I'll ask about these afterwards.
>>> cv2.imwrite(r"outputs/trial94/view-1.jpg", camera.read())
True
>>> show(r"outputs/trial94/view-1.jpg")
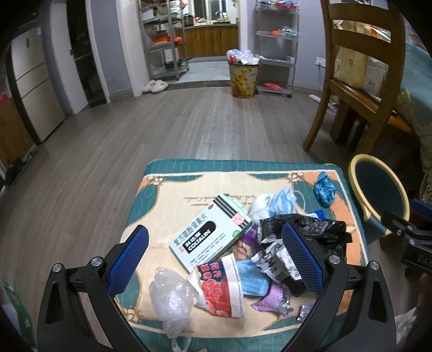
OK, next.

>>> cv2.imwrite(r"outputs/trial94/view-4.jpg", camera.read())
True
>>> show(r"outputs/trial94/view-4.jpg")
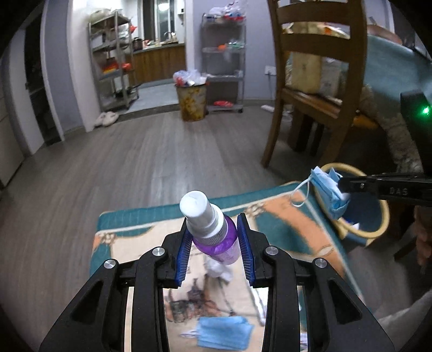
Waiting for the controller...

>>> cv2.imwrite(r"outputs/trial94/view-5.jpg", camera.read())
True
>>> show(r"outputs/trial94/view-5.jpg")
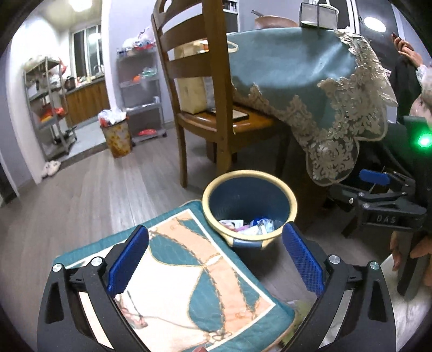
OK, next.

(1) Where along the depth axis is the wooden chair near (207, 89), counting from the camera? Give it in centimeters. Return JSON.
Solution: {"value_cm": 53.1}
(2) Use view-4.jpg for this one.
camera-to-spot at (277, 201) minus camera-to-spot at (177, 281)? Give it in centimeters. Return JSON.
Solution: {"value_cm": 29.2}
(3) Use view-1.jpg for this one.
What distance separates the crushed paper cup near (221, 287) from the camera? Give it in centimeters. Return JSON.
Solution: {"value_cm": 19.8}
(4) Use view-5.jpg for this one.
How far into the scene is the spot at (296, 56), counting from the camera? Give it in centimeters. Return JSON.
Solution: {"value_cm": 32.3}
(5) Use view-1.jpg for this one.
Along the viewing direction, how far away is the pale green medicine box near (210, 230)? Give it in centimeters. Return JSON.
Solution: {"value_cm": 25.1}
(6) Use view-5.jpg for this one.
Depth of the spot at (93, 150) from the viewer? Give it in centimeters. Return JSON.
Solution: {"value_cm": 136.5}
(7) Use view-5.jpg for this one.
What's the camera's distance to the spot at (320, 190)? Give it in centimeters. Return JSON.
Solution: {"value_cm": 47.6}
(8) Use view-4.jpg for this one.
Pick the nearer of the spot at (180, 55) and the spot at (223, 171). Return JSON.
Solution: {"value": "spot at (223, 171)"}
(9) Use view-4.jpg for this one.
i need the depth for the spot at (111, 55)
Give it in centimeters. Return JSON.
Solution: {"value_cm": 161.4}
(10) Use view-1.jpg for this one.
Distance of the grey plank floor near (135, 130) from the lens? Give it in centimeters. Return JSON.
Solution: {"value_cm": 99.0}
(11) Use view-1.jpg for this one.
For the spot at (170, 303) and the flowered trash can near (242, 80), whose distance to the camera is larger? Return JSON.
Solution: {"value": "flowered trash can near (242, 80)"}
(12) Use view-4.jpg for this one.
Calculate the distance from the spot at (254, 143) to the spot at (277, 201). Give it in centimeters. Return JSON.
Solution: {"value_cm": 68.7}
